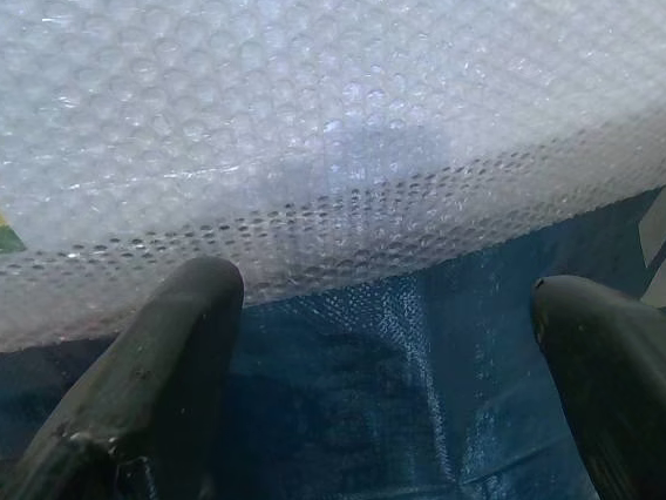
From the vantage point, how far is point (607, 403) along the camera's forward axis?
2.87 inches

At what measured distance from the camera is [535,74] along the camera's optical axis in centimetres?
20.1

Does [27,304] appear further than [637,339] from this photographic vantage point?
Yes

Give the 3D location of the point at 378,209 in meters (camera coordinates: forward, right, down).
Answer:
(0.236, 0.023, -0.020)

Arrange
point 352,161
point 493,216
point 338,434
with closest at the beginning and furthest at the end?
point 352,161, point 493,216, point 338,434

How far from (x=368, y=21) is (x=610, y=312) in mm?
128

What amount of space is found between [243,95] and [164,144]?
0.04m

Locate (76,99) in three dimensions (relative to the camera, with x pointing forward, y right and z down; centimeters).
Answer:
(15.6, -8.4, -4.9)

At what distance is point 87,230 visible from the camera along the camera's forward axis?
7.93 inches

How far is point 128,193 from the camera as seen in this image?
19.0cm

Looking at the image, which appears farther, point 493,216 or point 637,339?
point 493,216

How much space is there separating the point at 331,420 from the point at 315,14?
32.4cm

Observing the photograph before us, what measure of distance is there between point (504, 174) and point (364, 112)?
0.318 feet

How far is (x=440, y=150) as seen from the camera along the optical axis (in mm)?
217

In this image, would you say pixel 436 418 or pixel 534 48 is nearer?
pixel 534 48

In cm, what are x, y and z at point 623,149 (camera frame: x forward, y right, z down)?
(27.1, 16.9, -5.8)

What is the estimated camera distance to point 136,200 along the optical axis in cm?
19.4

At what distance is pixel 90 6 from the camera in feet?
0.45

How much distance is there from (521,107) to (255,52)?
4.85 inches

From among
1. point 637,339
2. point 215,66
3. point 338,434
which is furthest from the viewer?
point 338,434

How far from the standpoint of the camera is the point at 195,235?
0.712ft

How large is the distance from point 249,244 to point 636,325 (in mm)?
182

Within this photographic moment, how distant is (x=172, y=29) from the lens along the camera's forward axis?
147 millimetres
